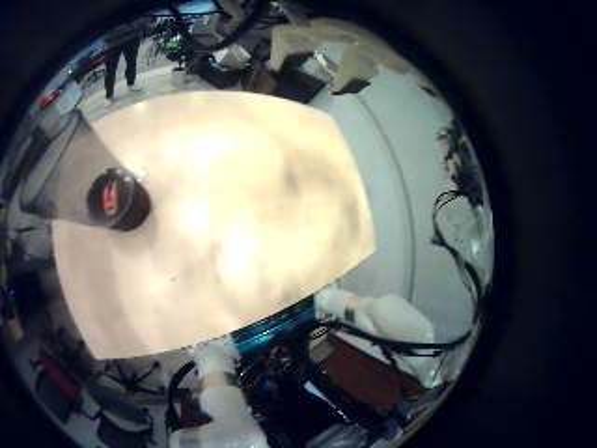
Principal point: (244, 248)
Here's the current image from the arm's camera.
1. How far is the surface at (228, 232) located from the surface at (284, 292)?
9.1 inches.
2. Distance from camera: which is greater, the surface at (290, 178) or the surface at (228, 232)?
The surface at (290, 178).
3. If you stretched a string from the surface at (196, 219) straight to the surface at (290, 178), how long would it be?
11.8 inches.
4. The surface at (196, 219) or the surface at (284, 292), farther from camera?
The surface at (284, 292).
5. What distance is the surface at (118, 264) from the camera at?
10.1 inches.
